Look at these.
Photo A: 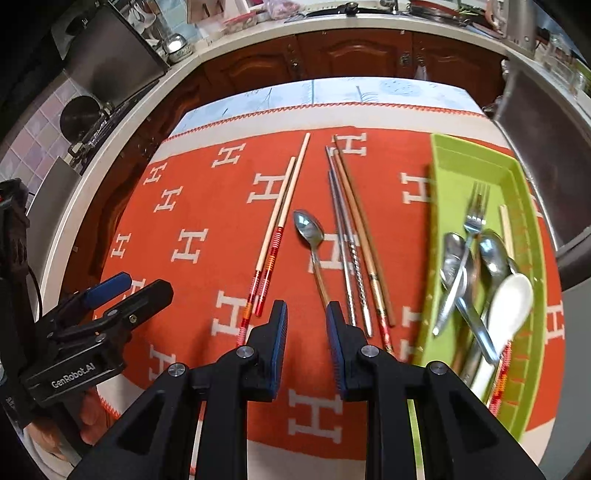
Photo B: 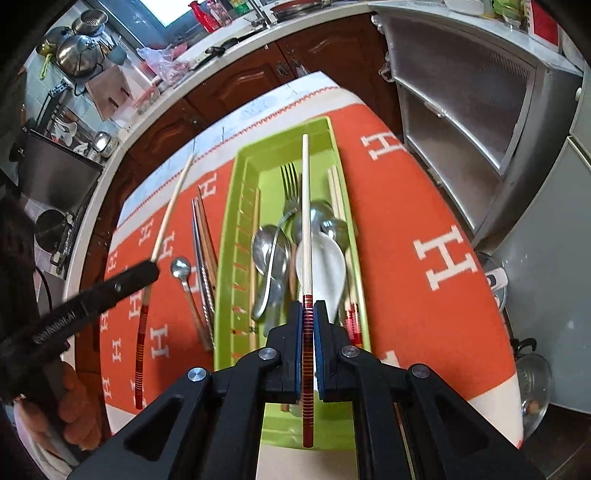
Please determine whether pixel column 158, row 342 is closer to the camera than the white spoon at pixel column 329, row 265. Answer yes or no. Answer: No.
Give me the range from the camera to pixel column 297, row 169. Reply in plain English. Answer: Maybe 25.9 cm.
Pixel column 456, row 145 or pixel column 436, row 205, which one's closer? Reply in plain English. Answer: Pixel column 436, row 205.
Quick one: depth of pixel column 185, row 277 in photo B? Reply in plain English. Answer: About 26.4 cm from the camera.
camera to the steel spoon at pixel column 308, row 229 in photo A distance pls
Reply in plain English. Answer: About 21.4 cm from the camera.
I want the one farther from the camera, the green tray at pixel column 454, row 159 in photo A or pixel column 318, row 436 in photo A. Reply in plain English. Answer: I'd go with the green tray at pixel column 454, row 159 in photo A.
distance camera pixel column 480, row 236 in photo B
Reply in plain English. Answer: I'd estimate 60.8 cm.
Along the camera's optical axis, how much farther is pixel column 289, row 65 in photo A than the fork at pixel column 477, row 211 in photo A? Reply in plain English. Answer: 37.5 cm more distance.
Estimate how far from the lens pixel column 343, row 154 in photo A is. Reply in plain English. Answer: I'd say 25.6 cm.
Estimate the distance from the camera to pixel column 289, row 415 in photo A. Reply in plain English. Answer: 15.8 cm.
